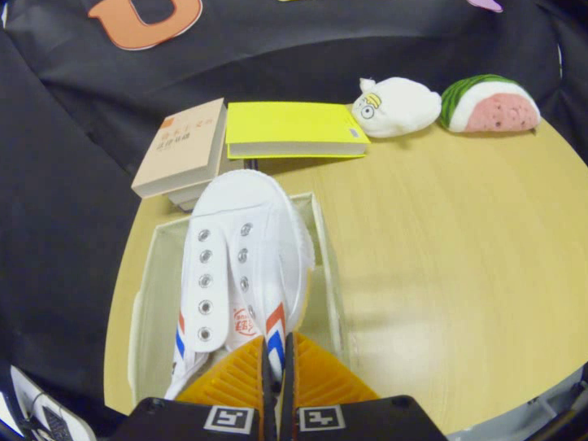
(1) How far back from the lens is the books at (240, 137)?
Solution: Approximately 16.6 inches.
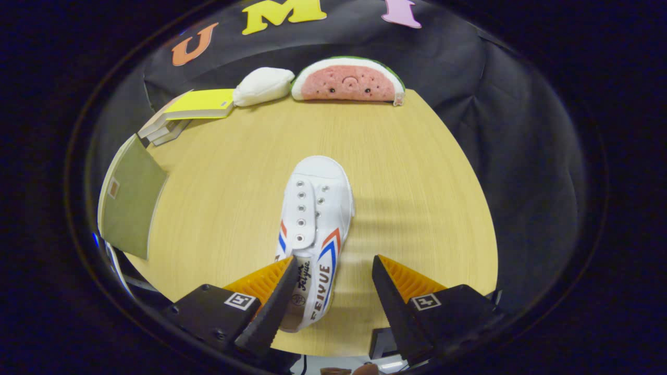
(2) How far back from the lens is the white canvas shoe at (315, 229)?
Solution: Approximately 6.2 inches.
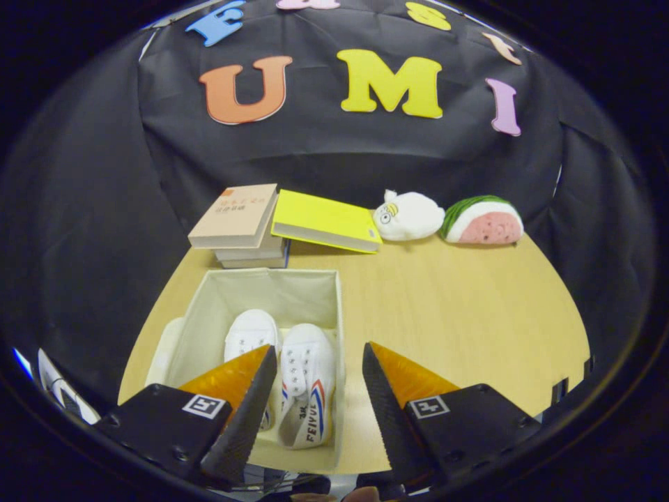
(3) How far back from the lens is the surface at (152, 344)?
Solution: Approximately 12.3 inches.
